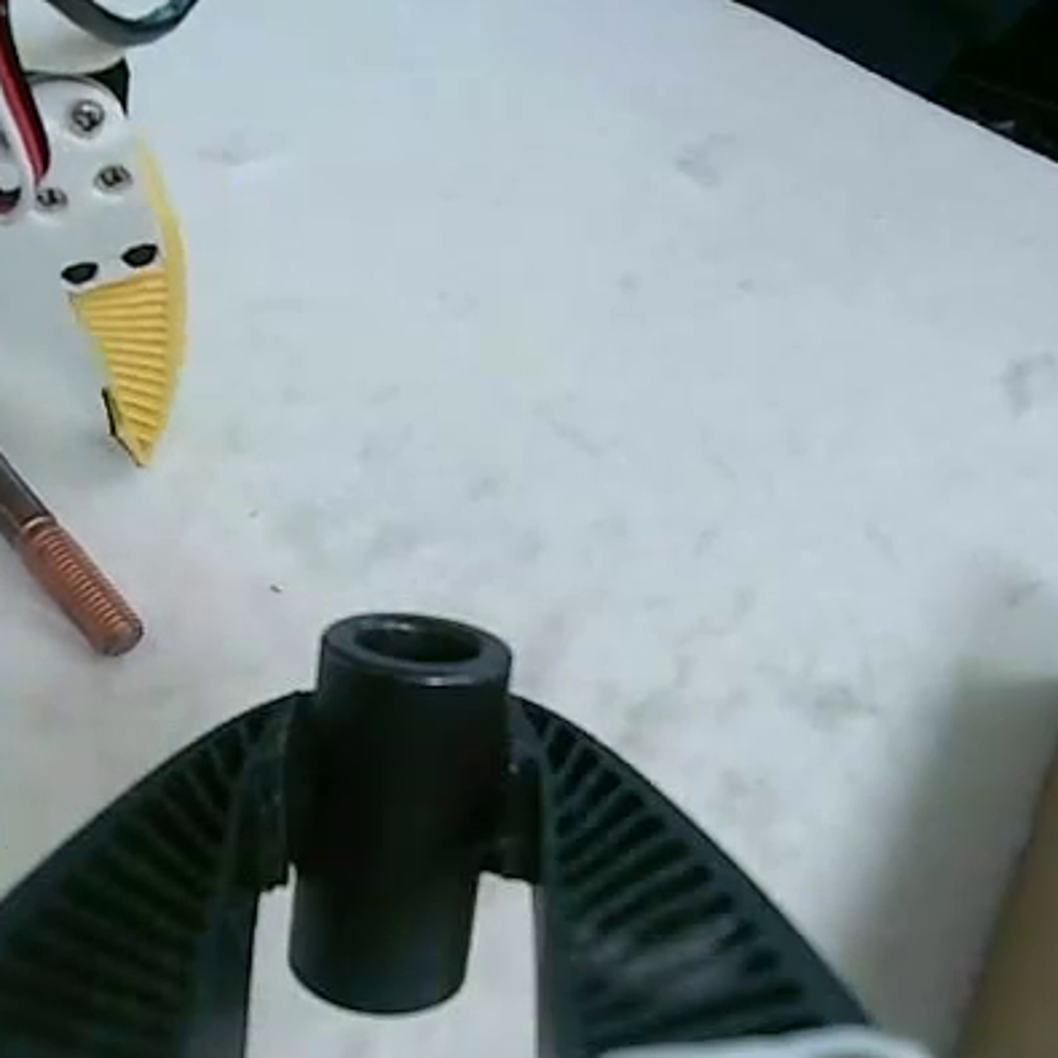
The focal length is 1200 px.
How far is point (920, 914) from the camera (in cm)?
22.9
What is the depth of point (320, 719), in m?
0.128
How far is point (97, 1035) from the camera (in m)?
0.083
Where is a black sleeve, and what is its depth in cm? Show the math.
Pixel: (397, 684)
Edge pixels: (407, 614), (407, 1013)
Apparent size = 1013 - 614 = 399 px
Real size ≈ 4.3 cm
Depth = focal length * real size / apparent size = 1200 * 4.3 / 399 = 12.9 cm
